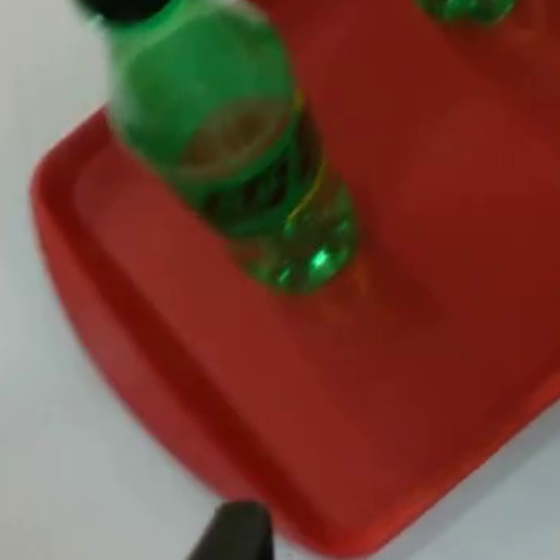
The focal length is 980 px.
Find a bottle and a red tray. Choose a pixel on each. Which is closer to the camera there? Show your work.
Bottle: pixel (208, 107), depth ≈ 29.3 cm
Red tray: pixel (552, 168), depth ≈ 45.9 cm
Comparison: 29.3 < 45.9
Closer to the camera: bottle
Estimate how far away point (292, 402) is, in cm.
45.4
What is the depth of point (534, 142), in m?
0.46
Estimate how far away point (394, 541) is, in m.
0.43
